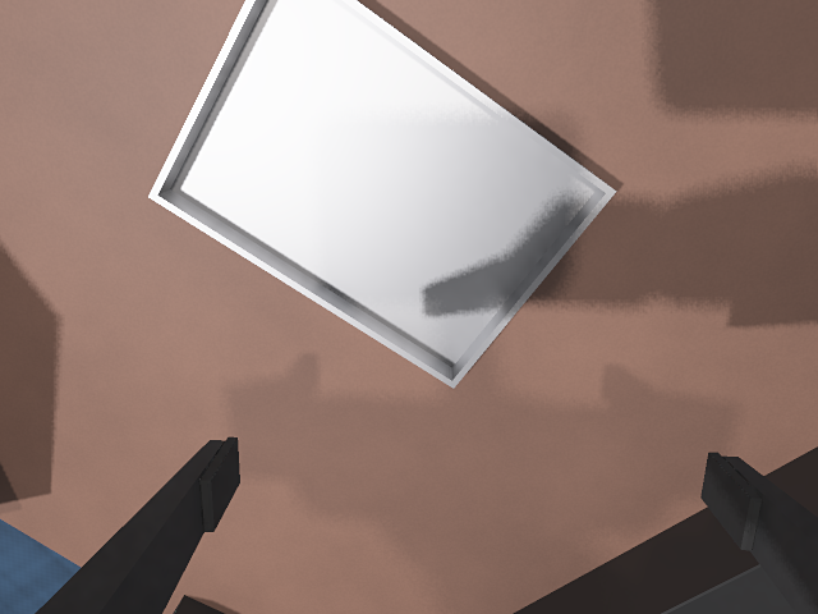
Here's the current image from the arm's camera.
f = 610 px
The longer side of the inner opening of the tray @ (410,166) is 0.09 metres.
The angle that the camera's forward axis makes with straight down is 23°.
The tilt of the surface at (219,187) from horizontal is 0°.
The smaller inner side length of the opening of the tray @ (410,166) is 0.07 metres.
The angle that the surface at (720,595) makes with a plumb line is 89°.
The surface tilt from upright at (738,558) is 0°.
